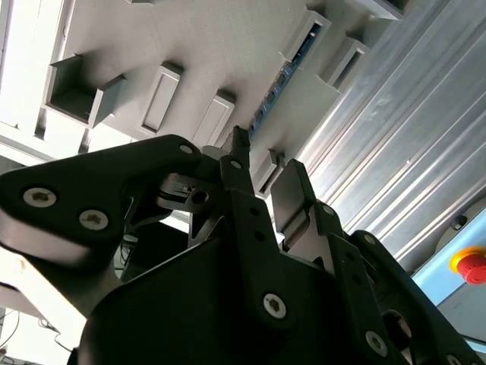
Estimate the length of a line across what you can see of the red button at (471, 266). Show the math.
Actual size ≈ 2.8 cm
Endpoints: (471, 255), (471, 284)
Size in pixels = 284 - 255 = 29 px
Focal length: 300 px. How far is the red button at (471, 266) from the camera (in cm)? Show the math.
Distance = focal length · actual size / size in pixels = 300 · 2.8 / 29 = 29.0 cm
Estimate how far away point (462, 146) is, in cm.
27.9
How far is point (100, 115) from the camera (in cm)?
22.9
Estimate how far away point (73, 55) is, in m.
0.233
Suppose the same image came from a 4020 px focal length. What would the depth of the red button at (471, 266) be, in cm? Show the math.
Distance = focal length · actual size / size in pixels = 4020 · 2.8 / 29 = 388.1 cm
